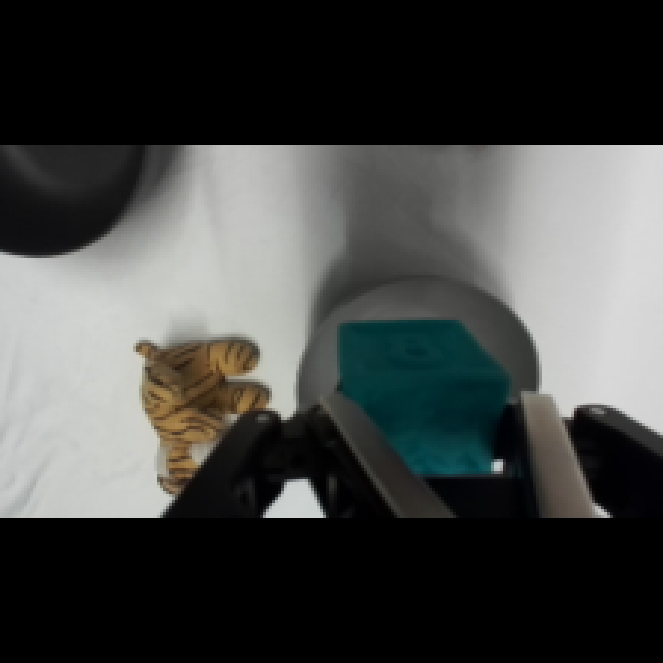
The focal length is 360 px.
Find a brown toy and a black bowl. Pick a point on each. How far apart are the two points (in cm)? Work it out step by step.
Brown toy: at (190, 415), depth ≈ 27.7 cm
Black bowl: at (54, 199), depth ≈ 27.0 cm
Gap across the image ≈ 19.3 cm
Depth gap = 27.7 - 27.0 = 0.7 cm
Distance = sqrt(gap across the image^2 + depth gap^2) = sqrt(19.3^2 + 0.7^2) = 19.3 cm
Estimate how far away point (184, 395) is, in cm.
28.4
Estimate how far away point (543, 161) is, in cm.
25.7
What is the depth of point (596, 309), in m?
0.295
